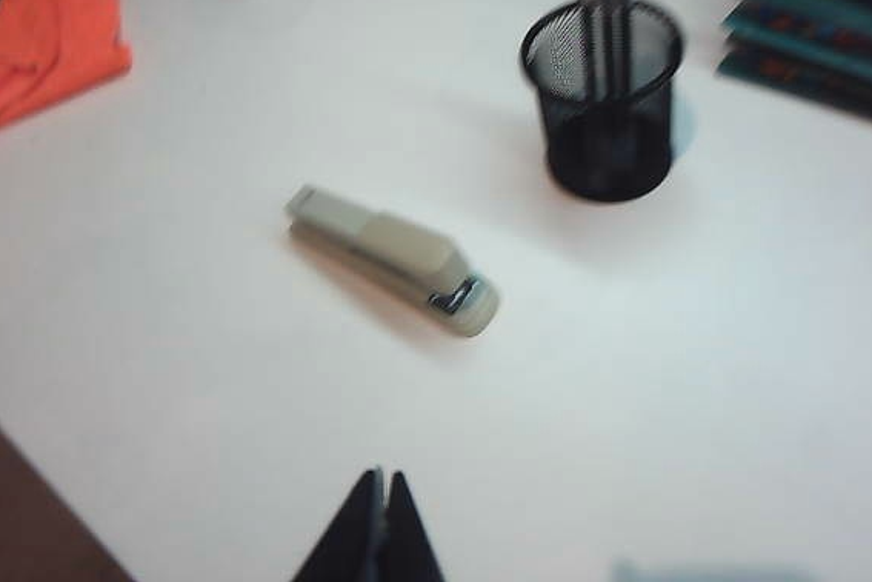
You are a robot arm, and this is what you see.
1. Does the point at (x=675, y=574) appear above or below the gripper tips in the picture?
below
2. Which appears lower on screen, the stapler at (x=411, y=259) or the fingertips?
the fingertips
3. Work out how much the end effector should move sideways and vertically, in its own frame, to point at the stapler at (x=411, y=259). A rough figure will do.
1 in left, then 6 in down
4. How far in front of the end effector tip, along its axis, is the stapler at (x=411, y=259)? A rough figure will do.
10 in
